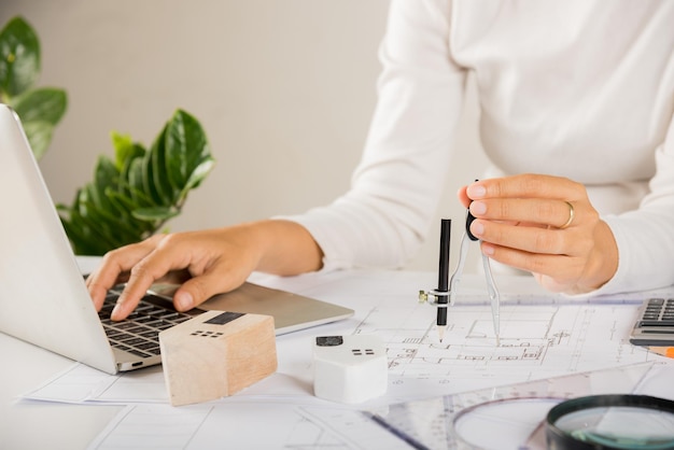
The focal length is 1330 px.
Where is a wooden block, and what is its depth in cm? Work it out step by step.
Pixel: (216, 355)
Endpoints: (164, 374), (275, 336)
Size in the image = √((275 − 164)² + (374 − 336)²) = 117 px
True size ≈ 8.8 cm
Distance = focal length × true size ÷ size in the image = 1330 × 8.8 ÷ 117 = 100.0 cm
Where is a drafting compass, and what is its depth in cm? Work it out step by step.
Pixel: (455, 278)
Endpoints: (450, 221), (496, 345)
Size in the image = √((496 − 450)² + (345 − 221)²) = 132 px
True size ≈ 10.5 cm
Distance = focal length × true size ÷ size in the image = 1330 × 10.5 ÷ 132 = 105.8 cm
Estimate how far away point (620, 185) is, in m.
1.518
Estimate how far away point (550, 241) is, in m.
1.124
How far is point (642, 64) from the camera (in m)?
1.433
